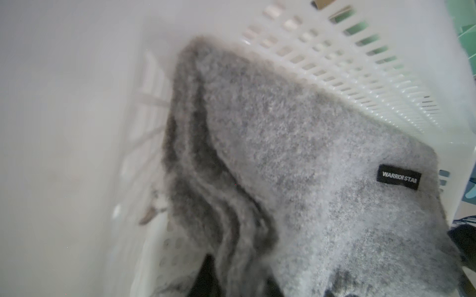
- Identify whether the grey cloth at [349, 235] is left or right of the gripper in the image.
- Right.
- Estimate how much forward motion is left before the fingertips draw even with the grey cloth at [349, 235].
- 1.6 inches.
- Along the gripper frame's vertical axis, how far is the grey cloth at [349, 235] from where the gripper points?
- 2.1 inches down.
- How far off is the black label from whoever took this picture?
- 6.5 inches.
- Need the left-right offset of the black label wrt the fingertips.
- 6.2 inches right.
